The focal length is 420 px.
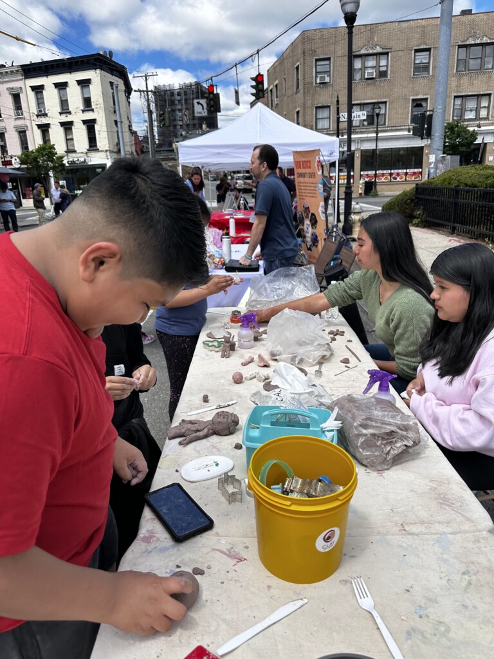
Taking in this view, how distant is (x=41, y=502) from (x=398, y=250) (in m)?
2.55

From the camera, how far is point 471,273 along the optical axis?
201 centimetres

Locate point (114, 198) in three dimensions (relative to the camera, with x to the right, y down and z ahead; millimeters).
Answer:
(-260, -256, 819)

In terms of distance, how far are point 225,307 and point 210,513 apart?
2571 mm

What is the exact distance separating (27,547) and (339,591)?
0.75m

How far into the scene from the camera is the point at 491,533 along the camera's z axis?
123cm

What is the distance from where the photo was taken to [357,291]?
124 inches

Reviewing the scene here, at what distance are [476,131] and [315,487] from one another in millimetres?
39286

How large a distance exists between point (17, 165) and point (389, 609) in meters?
42.0

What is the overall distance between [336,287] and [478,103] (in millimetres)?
38938

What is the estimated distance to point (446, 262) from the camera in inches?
82.3

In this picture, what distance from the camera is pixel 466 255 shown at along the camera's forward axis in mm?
2041

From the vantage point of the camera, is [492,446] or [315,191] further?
[315,191]

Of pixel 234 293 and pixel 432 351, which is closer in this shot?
pixel 432 351

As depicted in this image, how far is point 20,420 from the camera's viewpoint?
0.62 metres

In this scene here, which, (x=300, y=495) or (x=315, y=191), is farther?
(x=315, y=191)

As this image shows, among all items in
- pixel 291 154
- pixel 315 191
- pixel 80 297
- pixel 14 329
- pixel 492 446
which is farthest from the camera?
pixel 291 154

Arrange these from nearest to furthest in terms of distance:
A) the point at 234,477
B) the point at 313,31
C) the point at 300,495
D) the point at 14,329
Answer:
the point at 14,329 → the point at 300,495 → the point at 234,477 → the point at 313,31

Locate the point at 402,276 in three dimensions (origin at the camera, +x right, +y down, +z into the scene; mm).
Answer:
(1007, -344, 2715)

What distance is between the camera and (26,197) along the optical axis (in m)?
36.4

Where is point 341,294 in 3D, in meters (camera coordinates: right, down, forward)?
(0.72, -0.27, 3.20)

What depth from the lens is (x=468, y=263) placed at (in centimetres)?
202

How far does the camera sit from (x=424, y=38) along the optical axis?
31875mm
